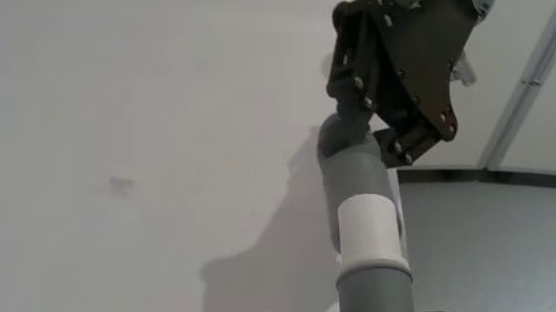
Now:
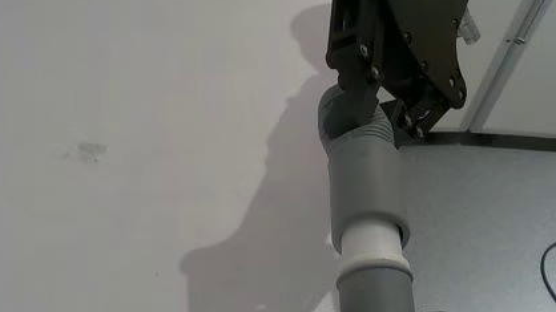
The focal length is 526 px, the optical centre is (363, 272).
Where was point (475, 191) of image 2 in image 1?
[492, 227]
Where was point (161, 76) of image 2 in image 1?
[188, 114]
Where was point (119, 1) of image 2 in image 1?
[152, 46]
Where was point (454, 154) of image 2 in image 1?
[471, 191]
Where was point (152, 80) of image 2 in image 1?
[180, 117]
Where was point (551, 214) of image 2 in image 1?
out of view
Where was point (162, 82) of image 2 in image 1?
[189, 120]
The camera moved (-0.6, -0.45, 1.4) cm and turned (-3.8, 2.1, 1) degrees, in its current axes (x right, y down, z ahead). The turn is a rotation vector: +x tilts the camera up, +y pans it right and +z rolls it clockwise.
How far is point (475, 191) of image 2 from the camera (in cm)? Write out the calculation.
Match in image 1: (492, 227)
Lens distortion: small
With the camera's turn undone = (492, 227) rotated by (3.8, -2.1, -1) degrees = (472, 190)
Parallax in x = 472 − 475 = -3 px, too small to triangulate
Estimated depth ≈ 155.4 cm
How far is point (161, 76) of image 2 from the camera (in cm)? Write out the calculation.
Match in image 1: (188, 114)
Lens distortion: small
With the camera's turn undone = (188, 114) rotated by (3.8, -2.1, -1) degrees = (159, 76)
Parallax in x = 159 − 161 = -2 px, too small to triangulate
Estimated depth ≈ 40.7 cm
